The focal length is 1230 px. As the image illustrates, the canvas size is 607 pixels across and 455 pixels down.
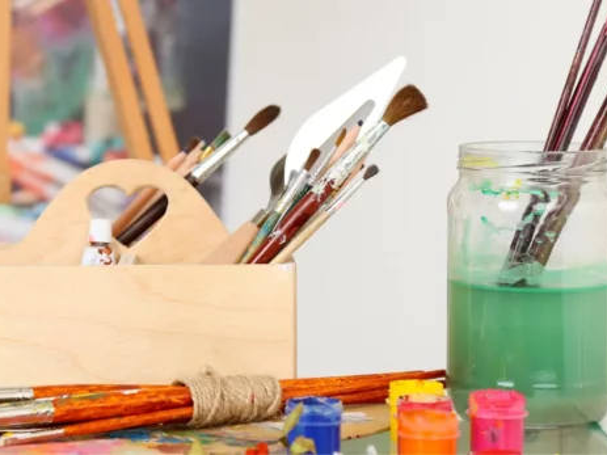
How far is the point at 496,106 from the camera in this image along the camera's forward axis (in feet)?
5.85

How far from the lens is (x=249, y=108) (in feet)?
6.10

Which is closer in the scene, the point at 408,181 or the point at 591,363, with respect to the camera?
the point at 591,363

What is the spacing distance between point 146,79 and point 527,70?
0.61 metres

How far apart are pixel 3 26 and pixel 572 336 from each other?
2.69 feet

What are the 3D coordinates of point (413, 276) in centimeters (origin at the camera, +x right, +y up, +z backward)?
(17, -7, -186)

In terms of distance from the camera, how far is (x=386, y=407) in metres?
0.89

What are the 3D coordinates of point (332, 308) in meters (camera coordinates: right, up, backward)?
(0.05, -0.13, -1.91)

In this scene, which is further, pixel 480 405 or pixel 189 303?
pixel 189 303

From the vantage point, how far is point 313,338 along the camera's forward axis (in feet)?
6.31

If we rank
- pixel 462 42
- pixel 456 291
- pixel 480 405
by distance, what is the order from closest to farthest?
pixel 480 405, pixel 456 291, pixel 462 42

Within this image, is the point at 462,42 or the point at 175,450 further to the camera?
the point at 462,42

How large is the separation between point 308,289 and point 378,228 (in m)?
0.15

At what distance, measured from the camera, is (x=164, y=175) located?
36.9 inches

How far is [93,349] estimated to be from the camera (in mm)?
865

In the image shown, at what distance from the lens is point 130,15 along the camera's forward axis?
144 centimetres

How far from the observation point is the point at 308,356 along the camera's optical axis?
1.94m

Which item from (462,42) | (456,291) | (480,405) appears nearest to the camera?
(480,405)

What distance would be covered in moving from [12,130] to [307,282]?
503mm

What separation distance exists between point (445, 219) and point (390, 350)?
0.75ft

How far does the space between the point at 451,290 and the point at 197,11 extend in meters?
1.07

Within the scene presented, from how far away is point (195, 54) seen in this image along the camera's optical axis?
6.05 ft

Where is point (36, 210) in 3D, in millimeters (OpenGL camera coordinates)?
(-402, 26, -1853)
